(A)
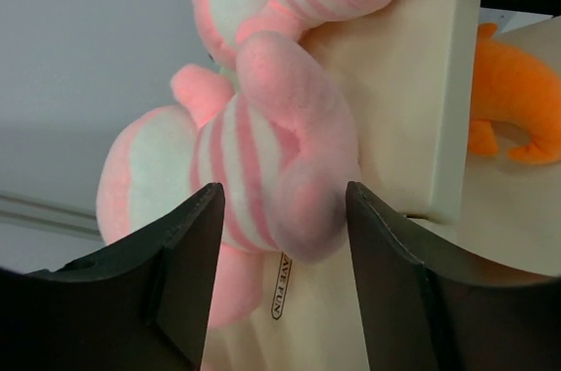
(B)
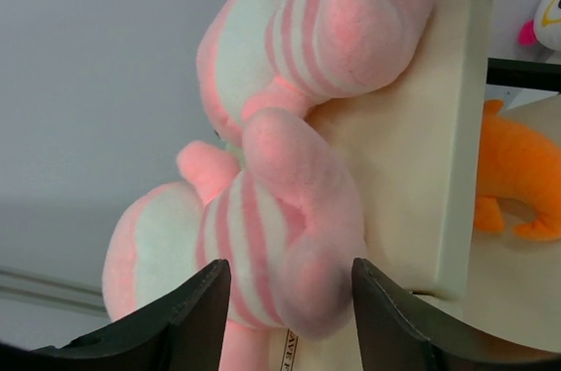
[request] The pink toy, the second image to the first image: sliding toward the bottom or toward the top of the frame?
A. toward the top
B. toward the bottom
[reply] A
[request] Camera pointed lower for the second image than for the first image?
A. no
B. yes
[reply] A
